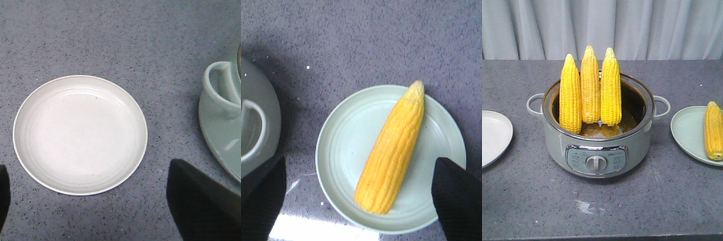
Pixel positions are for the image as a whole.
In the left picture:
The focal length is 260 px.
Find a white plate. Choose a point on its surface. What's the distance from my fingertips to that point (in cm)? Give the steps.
Where the fingertips would meet: at (88, 179), depth ≈ 12.0 cm
White plate: at (81, 133), depth ≈ 39.9 cm
Forward = object depth - fingertip depth = 39.9 - 12.0 = 27.9 cm
Right of the fingertips ≈ -1.1 cm
Down from the fingertips ≈ -0.1 cm
Distance = √(forward² + right² + down²) = √(27.9² + (-1.1)² + (-0.1)²) = 27.9 cm
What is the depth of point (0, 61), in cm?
48.1
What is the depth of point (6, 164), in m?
0.377
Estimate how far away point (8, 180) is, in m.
0.117
